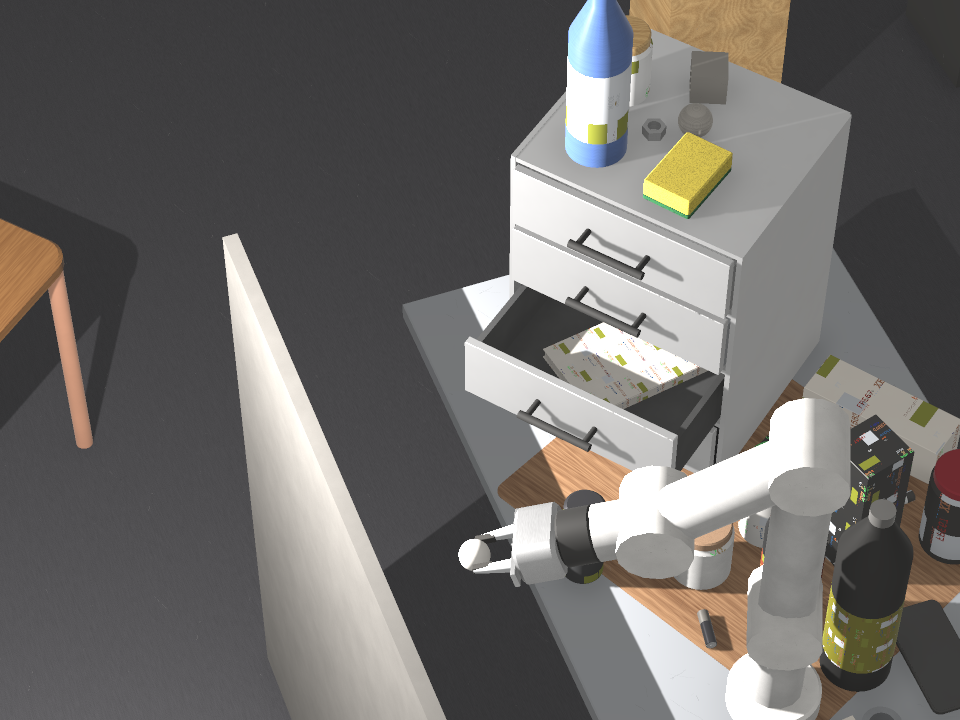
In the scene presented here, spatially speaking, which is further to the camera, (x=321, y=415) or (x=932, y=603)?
(x=321, y=415)

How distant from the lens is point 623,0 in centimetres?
526.4

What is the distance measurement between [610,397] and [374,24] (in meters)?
1.899

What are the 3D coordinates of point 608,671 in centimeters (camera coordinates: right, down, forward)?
(15.8, 38.3, 337.9)

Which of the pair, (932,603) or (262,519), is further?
(262,519)

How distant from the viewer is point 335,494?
3286 mm

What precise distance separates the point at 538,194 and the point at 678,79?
0.245 metres

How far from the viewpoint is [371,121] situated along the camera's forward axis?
199.01 inches

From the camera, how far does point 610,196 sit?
330.4 cm

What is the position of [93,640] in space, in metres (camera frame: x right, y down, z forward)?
(-0.606, 0.440, 4.316)

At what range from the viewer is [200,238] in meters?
4.867

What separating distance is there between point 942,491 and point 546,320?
56.6 centimetres

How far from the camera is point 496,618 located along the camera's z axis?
14.247 ft

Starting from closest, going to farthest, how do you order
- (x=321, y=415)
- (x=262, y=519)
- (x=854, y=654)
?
(x=854, y=654), (x=262, y=519), (x=321, y=415)

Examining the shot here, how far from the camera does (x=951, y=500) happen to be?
3.386 metres

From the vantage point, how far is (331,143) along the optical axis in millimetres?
5018

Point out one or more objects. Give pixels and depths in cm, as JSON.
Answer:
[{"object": "sponge", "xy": [687, 175], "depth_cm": 328.4}]

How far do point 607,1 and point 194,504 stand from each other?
5.250 feet
